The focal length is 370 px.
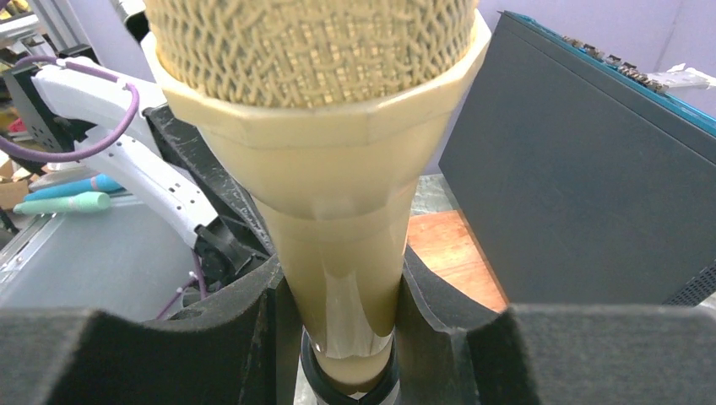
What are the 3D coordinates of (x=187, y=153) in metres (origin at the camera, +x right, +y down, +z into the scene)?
(-0.101, -0.027, 0.207)

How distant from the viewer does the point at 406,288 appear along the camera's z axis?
9.9cm

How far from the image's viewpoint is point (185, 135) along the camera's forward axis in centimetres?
20.8

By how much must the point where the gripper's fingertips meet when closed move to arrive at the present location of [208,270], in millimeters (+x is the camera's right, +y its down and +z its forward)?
(-207, 76, 346)

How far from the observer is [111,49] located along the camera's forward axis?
60.1 cm

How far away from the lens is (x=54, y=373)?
0.032 meters

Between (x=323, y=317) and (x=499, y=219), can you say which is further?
(x=499, y=219)

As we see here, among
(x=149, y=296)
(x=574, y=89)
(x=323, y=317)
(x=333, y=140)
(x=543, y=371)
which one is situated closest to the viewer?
(x=543, y=371)

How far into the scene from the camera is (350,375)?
0.137m

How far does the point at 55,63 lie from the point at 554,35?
0.591 m

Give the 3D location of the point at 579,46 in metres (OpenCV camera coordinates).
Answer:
(0.254, -0.182, 0.428)

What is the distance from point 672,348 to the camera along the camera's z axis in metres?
0.031

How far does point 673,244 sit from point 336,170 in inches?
13.93

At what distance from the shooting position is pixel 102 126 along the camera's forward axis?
40.6 centimetres

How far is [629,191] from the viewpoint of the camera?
0.338m

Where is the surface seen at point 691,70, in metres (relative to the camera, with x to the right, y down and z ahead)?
(0.381, -0.152, 0.421)

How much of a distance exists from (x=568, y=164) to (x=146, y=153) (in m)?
0.523

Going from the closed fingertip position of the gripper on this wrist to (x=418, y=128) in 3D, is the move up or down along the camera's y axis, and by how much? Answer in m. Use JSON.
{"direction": "up", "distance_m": 0.030}

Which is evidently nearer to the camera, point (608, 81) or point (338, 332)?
point (338, 332)

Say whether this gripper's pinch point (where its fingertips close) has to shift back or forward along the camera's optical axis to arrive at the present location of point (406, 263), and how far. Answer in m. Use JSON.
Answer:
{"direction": "back", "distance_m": 0.036}

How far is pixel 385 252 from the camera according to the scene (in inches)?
3.41

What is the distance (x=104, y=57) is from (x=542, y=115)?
69.1cm

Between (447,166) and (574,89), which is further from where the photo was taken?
(447,166)

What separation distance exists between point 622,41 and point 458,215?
16.83 inches

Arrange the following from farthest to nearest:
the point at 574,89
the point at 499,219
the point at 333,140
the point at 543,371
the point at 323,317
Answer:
the point at 499,219 > the point at 574,89 > the point at 323,317 > the point at 333,140 > the point at 543,371

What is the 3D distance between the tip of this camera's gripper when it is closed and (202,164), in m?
0.113

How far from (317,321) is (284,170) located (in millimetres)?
66
